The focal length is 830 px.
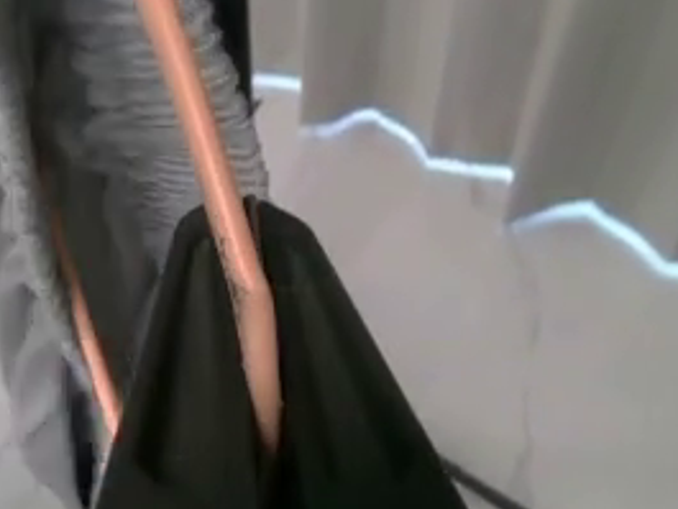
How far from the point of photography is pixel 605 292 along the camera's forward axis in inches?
54.66

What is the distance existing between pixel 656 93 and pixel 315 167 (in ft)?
1.83

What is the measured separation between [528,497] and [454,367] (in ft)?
0.70

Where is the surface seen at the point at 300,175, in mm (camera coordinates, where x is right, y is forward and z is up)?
(-76, 1518, 145)

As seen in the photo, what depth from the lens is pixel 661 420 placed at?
126.5cm

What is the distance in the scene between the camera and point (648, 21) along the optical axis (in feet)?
3.83

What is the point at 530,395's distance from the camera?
1.28 meters

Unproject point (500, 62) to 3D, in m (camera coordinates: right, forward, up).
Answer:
(0.238, 1.340, 0.296)

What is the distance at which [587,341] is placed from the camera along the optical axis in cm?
133.9

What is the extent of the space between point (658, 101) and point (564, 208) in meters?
0.26

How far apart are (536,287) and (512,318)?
70 millimetres

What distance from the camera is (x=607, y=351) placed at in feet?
4.36

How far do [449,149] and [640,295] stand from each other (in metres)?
0.39

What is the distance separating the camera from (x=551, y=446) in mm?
1234

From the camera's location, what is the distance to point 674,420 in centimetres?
126.7

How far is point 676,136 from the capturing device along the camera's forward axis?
1267mm

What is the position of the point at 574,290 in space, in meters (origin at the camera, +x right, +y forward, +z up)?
(0.356, 1.390, -0.055)

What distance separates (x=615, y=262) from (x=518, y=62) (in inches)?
14.11
